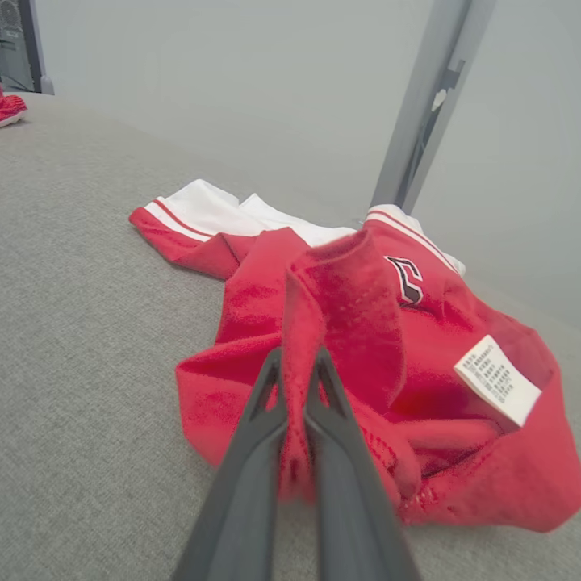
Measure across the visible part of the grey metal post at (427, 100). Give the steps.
Real size ≈ 6.8 cm
Endpoints: (405, 93), (452, 109)
Apparent size = √((452 - 405)² + (109 - 93)²) = 50 px
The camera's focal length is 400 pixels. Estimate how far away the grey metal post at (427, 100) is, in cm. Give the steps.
Depth = focal length · real size / apparent size = 400 · 6.8 / 50 = 54.4 cm
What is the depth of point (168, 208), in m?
0.281
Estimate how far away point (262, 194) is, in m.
0.395
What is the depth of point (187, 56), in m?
0.722
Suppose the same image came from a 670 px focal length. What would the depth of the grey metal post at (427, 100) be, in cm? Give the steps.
Depth = focal length · real size / apparent size = 670 · 6.8 / 50 = 91.1 cm
